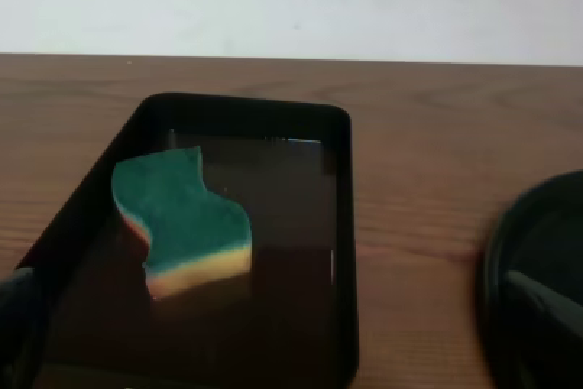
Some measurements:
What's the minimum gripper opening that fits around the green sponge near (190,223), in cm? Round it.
7 cm
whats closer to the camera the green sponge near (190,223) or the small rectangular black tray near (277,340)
Should be the small rectangular black tray.
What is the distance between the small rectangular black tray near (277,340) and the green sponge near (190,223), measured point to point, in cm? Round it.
Somewhere around 9 cm.
